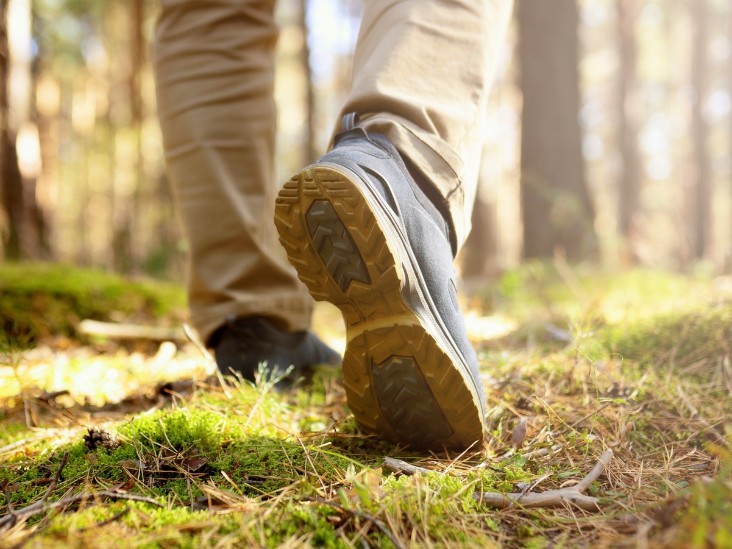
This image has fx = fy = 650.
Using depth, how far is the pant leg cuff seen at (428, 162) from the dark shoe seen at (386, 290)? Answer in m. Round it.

Approximately 0.14 metres.

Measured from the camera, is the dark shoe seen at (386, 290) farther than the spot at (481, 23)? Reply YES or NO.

NO

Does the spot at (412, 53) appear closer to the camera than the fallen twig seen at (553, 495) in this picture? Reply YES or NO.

NO

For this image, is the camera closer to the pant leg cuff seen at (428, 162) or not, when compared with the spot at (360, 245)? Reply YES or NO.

NO

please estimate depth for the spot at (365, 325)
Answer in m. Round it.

Somewhere near 0.53 metres.

